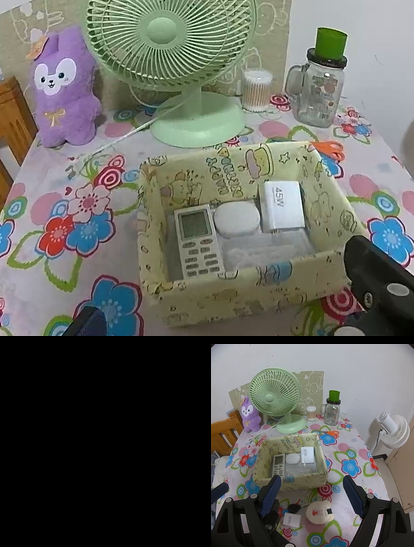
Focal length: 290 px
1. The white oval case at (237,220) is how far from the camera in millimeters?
331 mm
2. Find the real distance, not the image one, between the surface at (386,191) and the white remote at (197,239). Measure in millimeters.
313 mm
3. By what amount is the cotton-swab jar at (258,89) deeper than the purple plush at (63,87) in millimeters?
78 mm
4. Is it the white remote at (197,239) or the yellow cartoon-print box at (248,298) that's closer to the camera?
the yellow cartoon-print box
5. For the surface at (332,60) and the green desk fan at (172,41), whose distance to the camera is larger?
the surface at (332,60)
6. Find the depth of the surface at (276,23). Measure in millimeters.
523 mm
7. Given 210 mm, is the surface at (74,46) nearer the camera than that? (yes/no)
no
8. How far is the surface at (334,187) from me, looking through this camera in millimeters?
269 mm
